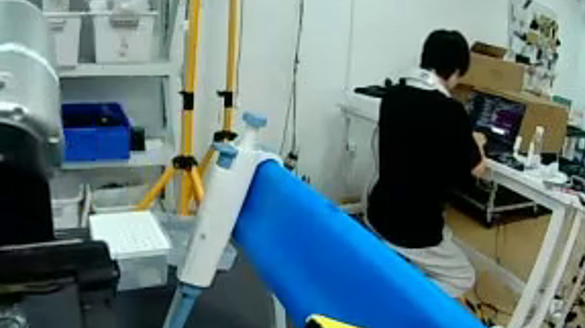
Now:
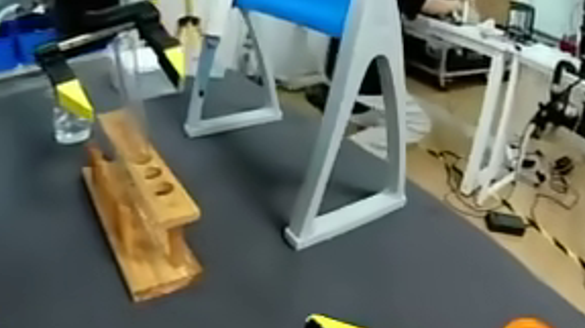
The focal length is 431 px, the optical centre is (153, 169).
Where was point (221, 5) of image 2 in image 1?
[210, 237]
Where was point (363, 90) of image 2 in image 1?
[406, 241]
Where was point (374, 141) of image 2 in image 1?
hidden
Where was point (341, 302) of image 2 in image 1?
out of view
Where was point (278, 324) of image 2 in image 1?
out of view
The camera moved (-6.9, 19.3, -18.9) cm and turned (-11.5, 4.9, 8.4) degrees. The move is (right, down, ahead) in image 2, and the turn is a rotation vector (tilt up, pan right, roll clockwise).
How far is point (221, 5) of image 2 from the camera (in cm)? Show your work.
In image 1: (210, 237)
Lens distortion: too large to triangulate
Depth by eye ~ 52.1 cm
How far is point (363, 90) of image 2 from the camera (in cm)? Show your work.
In image 1: (406, 241)
Lens distortion: too large to triangulate
Depth by eye ~ 170.2 cm
